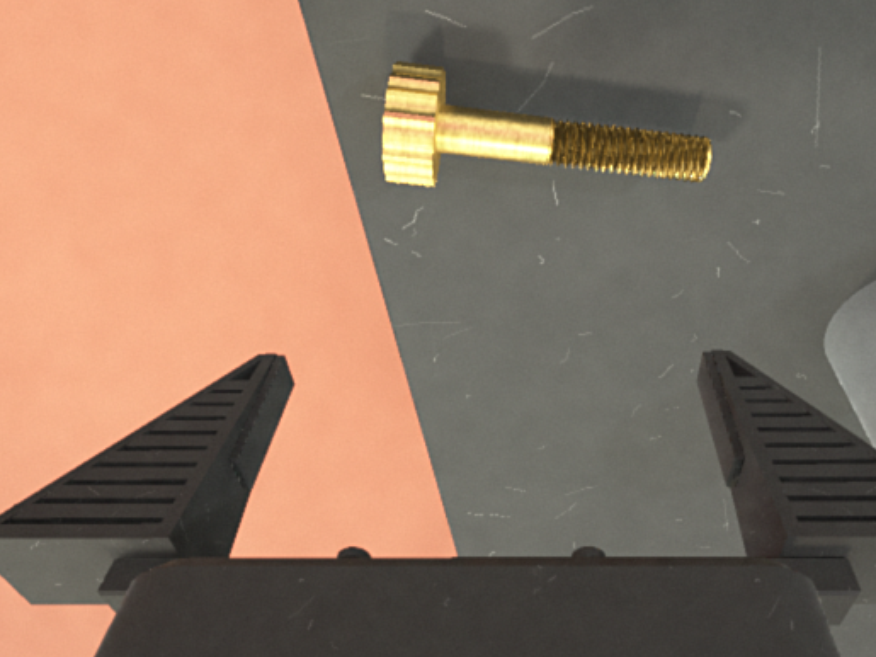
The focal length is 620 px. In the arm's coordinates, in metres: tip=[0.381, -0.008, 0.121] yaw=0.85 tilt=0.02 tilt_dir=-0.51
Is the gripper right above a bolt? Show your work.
Bolt: at (517, 137)
Going straight down, the gripper lands at: (507, 141)
Error right in the image: about 0.004 m
Error up in the image: about 0.015 m
Image right, in the arm's axes = (cos(yaw), sin(yaw)) = (cos(0.85), sin(0.85)) = (0.660, 0.751)
Image up, in the arm's axes = (-sin(yaw), cos(yaw)) = (-0.751, 0.660)
Move = error right * image right + error up * image up = 0.004 * (0.660, 0.751) + 0.015 * (-0.751, 0.660) = (-0.009, 0.013) m
Goal = tip + move = (0.381, -0.008) + (-0.009, 0.013) = (0.372, 0.005) m
Distance to move = sqrt((-0.009)^2 + 0.013^2) = 0.016 m
Lined up (within 0.02 m)? 0.016 < 0.02, so yes
